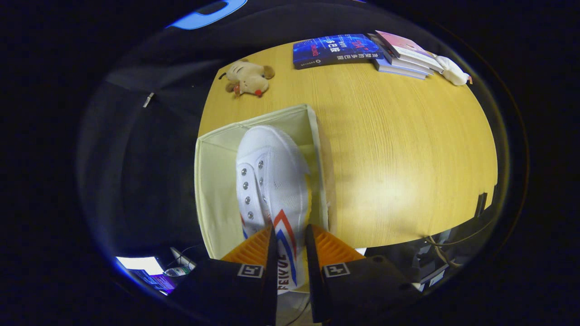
[request] Which of the two, the small plush dog at (247, 78) or the open cream fabric storage box at (213, 181), is further from the camera? Reply in plain English.
[reply] It's the small plush dog.
[request] Which of the two, point (334, 86) or the wooden table at (398, 149), is further from the camera? Reply in plain English.
[reply] It's point (334, 86).
[request] Which of the two, point (183, 170) or point (331, 108), is further from the camera? Reply in plain English.
[reply] It's point (183, 170).
[request] Which of the two, point (411, 131) or point (254, 271), is further from the camera? Reply in plain English.
[reply] It's point (411, 131).
[request] what is distance between the wooden table at (398, 149) and point (334, 86)
Reply in plain English.
[reply] I'd say 23.7 centimeters.
